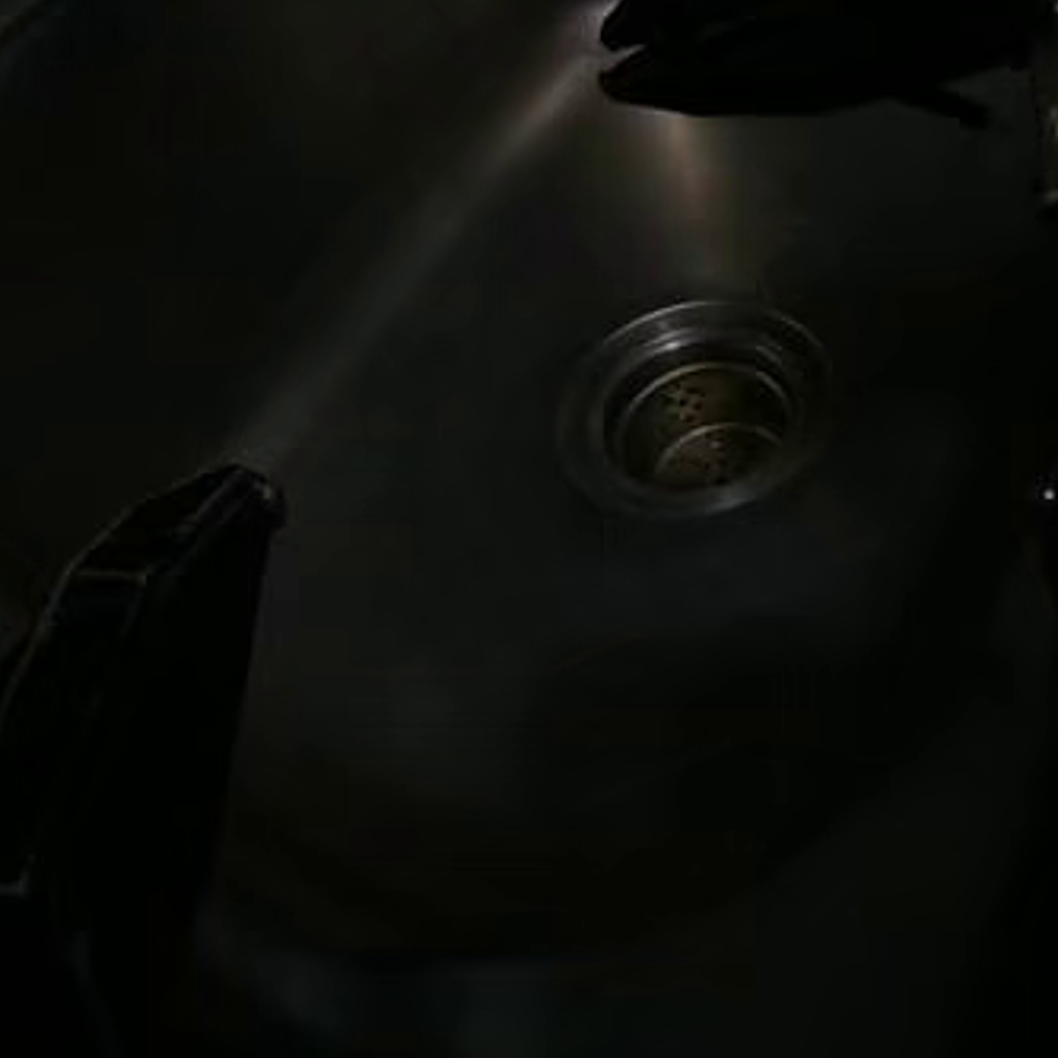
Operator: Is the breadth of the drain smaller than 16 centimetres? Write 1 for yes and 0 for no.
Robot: 1
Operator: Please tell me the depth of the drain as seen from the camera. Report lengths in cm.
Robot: ~51.9 centimetres
